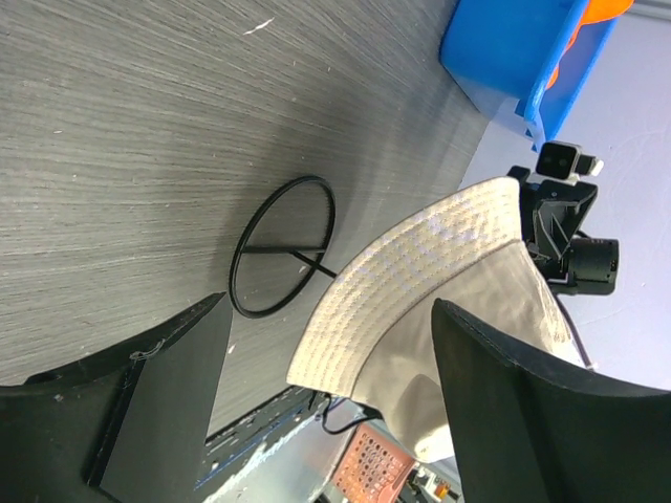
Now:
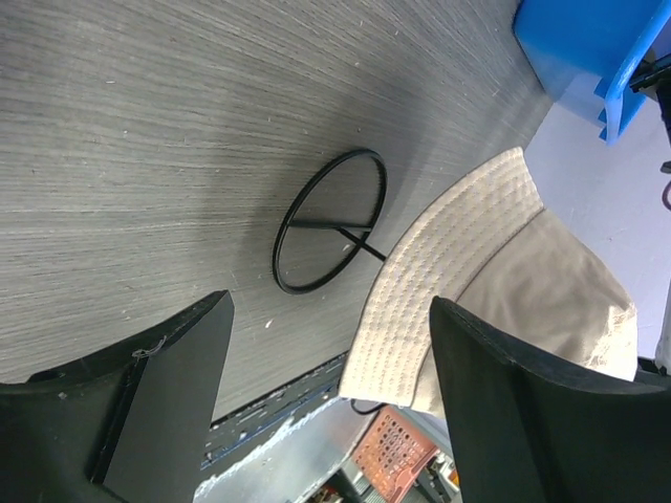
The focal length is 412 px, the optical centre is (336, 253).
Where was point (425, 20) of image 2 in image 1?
[354, 56]
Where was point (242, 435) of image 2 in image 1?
[214, 465]
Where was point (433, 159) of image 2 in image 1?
[379, 180]
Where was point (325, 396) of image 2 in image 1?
[297, 418]
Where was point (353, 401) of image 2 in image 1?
[325, 421]
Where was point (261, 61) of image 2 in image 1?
[201, 103]
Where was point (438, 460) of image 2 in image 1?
[419, 474]
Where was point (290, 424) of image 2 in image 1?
[264, 450]
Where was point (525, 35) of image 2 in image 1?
[451, 63]
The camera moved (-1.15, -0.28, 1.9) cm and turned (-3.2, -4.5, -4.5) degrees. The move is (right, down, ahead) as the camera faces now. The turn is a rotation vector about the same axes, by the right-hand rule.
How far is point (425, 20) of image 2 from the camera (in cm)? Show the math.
In image 1: (354, 56)
Lens distortion: small
Without the rotation = (354, 56) rotated by (3.2, 4.5, 4.5) degrees = (405, 29)
Disparity in x = 405 − 425 = -20 px
Pixels from centre = 405 − 336 = 69 px
Depth = (focal length × move right − pixels from centre × move ahead) / disparity = (412 × (-1.15) − 69 × 1.9) / (-20) = (-473.8 − 131.1) / (-20) = -604.9 / (-20) = 30.2 cm
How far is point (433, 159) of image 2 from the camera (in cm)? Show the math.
In image 1: (379, 180)
Lens distortion: small
Without the rotation = (379, 180) rotated by (3.2, 4.5, 4.5) degrees = (419, 160)
Disparity in x = 419 − 433 = -14 px
Pixels from centre = 419 − 336 = 83 px
Depth = (focal length × move right − pixels from centre × move ahead) / disparity = (412 × (-1.15) − 83 × 1.9) / (-14) = (-473.8 − 157.7) / (-14) = -631.5 / (-14) = 45.1 cm
